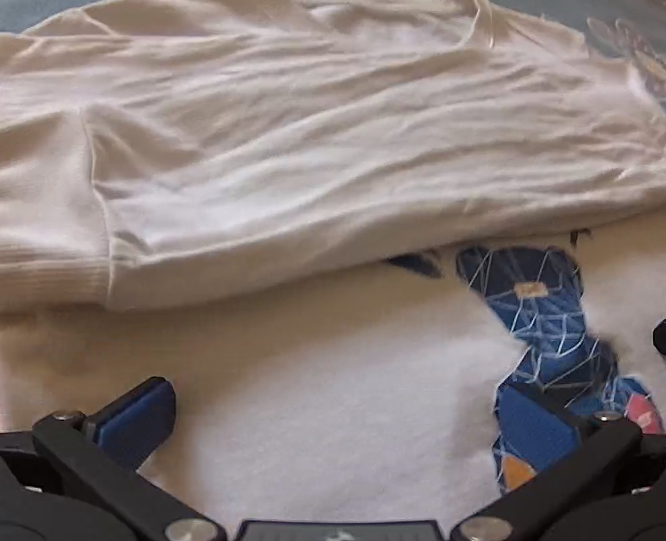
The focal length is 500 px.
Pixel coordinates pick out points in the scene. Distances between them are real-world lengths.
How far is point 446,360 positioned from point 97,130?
0.509 ft

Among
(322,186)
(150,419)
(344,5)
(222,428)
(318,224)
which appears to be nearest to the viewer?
(150,419)

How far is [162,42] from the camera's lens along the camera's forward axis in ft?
0.708

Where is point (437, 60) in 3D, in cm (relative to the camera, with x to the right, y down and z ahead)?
(5.6, -11.4, 25.1)

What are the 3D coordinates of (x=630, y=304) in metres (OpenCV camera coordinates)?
(0.147, 0.017, 0.217)

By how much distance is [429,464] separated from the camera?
150 mm

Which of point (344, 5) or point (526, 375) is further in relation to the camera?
point (344, 5)

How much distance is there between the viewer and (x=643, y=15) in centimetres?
48.3

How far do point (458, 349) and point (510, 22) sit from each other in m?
0.277

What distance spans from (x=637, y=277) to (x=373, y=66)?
17.5 cm

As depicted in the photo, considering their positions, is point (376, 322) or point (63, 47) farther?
point (63, 47)

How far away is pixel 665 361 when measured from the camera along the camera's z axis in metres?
0.207

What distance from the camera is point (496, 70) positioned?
0.862 feet

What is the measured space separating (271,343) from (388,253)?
5.4 centimetres

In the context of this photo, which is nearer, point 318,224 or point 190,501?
point 190,501

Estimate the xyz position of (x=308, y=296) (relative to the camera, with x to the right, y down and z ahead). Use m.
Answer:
(-0.008, 0.009, 0.173)

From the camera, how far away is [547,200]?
209 mm

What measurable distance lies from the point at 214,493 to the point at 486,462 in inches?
3.54

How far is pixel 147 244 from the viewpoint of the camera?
0.148 metres

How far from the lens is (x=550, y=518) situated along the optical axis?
0.199 feet

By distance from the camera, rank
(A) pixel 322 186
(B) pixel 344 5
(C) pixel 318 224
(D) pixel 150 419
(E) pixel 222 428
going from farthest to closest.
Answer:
(B) pixel 344 5, (A) pixel 322 186, (C) pixel 318 224, (E) pixel 222 428, (D) pixel 150 419

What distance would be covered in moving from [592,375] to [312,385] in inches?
4.76

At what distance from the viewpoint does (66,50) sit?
19.7cm
